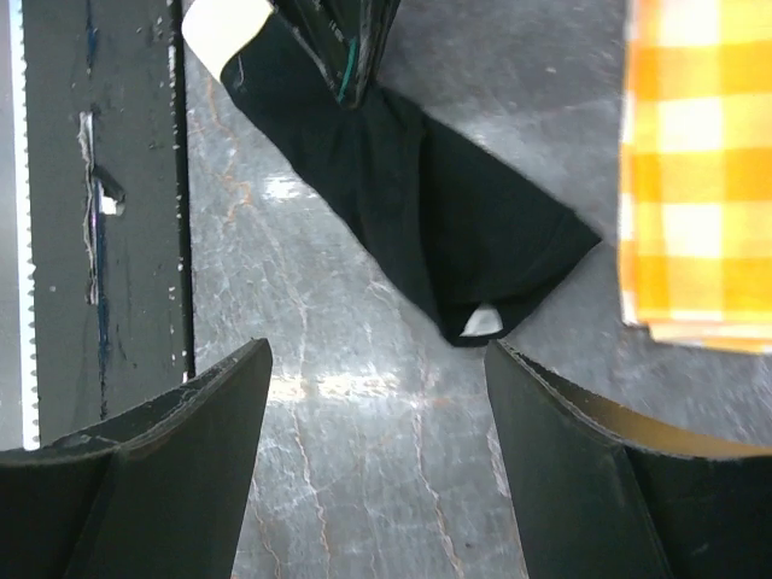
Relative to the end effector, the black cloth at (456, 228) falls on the right.
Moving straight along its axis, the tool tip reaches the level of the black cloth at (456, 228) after 10.3 cm.
